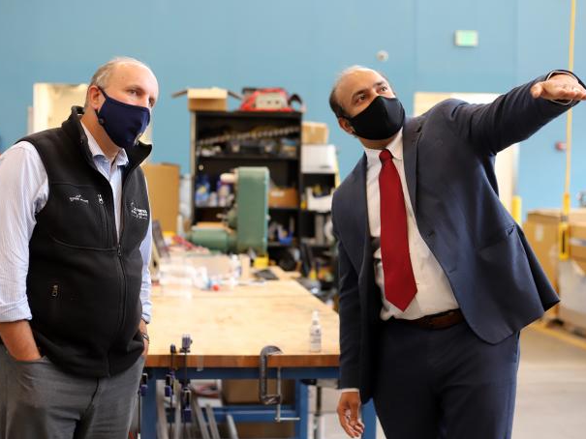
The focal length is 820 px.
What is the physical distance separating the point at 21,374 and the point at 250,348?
1.10 m

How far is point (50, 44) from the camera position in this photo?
10.9m

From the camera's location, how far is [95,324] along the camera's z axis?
2.15m

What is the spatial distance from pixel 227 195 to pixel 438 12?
5.47 metres

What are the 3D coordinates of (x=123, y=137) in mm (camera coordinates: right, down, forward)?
(-463, -223, 2241)

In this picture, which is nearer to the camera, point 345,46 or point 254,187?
point 254,187

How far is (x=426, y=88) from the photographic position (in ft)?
38.1

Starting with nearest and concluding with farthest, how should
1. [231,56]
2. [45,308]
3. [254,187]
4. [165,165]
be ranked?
[45,308], [254,187], [165,165], [231,56]

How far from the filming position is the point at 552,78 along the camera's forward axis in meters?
1.87

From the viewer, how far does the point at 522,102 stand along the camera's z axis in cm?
192

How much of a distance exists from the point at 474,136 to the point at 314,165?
20.0 ft

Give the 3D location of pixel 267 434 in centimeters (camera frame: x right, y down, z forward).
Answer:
(-15, 129, 490)

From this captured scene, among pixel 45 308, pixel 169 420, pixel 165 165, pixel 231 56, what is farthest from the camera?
pixel 231 56

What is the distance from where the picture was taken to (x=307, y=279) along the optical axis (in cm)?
626

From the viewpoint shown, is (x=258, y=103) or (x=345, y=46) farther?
(x=345, y=46)

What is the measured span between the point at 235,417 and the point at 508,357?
2828 millimetres

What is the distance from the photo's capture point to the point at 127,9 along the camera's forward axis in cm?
1099

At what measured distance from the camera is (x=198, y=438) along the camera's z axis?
480 centimetres

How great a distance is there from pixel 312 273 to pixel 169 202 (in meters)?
1.52

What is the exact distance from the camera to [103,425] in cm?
226

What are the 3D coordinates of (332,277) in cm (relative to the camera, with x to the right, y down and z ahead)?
(39, 57, 811)

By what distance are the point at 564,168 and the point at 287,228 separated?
5.36 meters

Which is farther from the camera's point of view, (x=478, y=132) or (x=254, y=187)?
(x=254, y=187)
